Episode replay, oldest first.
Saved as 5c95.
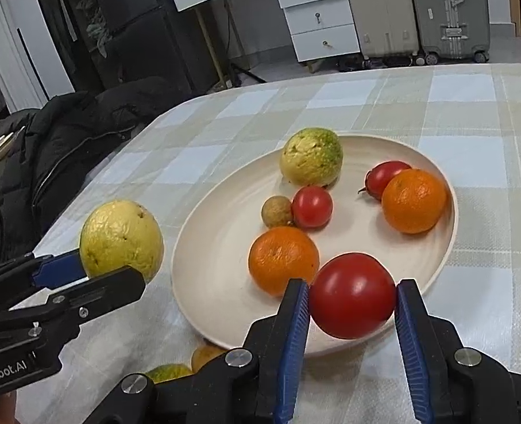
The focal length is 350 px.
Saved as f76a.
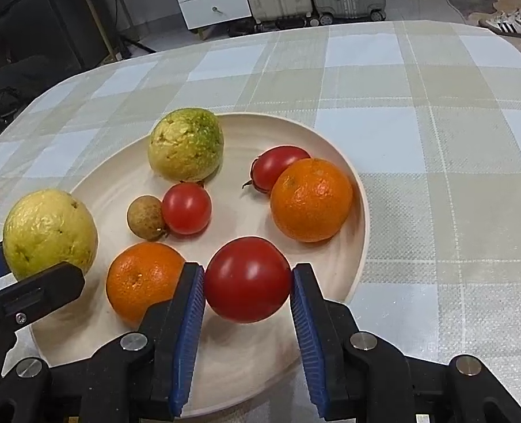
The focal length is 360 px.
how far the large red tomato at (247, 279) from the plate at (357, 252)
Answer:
5.9 centimeters
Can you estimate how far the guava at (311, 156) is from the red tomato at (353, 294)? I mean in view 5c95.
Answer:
16.3 centimeters
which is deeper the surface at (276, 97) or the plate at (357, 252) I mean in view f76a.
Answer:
The surface at (276, 97)
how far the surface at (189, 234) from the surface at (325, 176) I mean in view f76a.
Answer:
8.2 centimeters
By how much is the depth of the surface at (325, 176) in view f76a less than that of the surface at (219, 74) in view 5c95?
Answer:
204.0 centimeters
